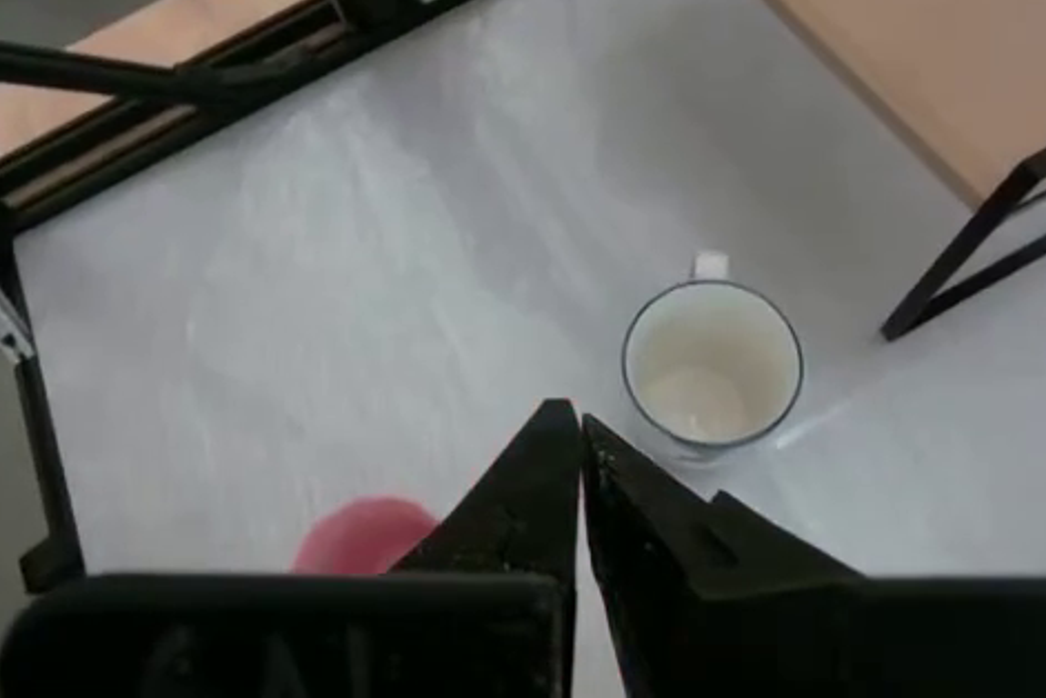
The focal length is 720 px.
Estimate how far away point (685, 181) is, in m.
0.509
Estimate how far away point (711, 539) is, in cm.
6.4
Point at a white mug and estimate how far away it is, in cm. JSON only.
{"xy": [711, 354], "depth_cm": 35.0}
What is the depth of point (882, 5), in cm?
36.0
